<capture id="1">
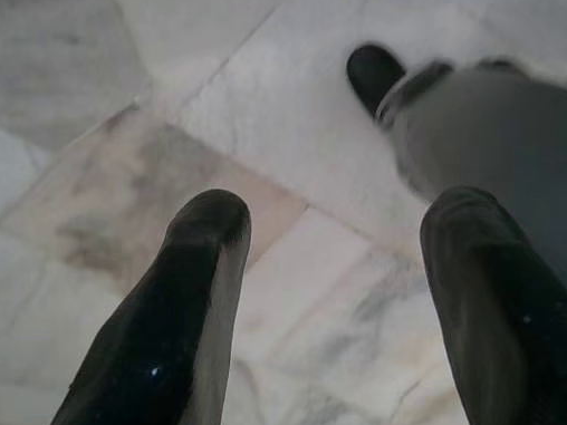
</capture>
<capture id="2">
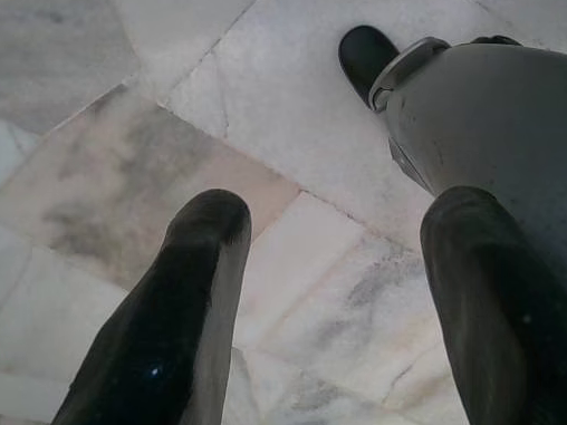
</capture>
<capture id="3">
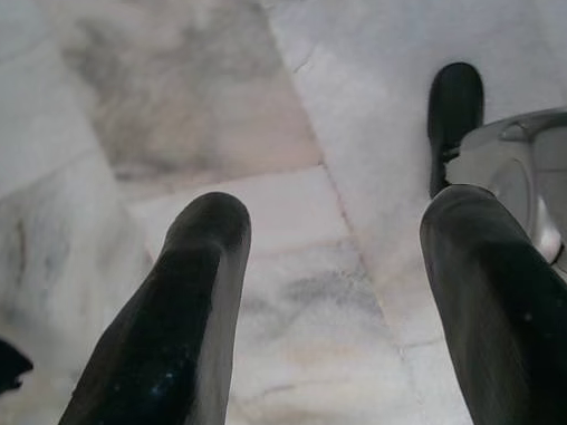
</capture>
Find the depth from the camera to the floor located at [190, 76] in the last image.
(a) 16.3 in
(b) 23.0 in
(b) 23.0 in
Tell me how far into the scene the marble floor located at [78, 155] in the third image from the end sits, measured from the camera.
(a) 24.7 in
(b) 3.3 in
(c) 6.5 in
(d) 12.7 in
(a) 24.7 in
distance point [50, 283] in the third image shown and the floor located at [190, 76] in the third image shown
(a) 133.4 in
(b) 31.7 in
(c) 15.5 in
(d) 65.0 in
(c) 15.5 in
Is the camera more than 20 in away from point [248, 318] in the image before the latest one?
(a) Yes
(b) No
(a) Yes
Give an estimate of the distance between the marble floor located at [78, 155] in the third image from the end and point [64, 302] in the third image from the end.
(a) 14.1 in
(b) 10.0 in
(b) 10.0 in
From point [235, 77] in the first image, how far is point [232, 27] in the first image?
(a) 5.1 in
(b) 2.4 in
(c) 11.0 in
(b) 2.4 in
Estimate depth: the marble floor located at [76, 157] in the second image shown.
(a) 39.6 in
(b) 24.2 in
(b) 24.2 in
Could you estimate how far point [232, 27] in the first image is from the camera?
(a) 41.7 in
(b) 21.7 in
(b) 21.7 in
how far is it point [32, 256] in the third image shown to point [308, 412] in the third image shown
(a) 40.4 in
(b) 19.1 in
(b) 19.1 in
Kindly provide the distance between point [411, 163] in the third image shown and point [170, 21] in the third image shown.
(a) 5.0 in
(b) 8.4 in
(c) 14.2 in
(c) 14.2 in
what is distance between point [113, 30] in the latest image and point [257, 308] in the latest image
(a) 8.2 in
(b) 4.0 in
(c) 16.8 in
(c) 16.8 in
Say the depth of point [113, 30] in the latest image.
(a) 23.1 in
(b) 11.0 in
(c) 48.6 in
(a) 23.1 in
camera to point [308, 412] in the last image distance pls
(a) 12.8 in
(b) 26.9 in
(b) 26.9 in
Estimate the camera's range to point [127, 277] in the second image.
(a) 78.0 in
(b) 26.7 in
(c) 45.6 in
(b) 26.7 in
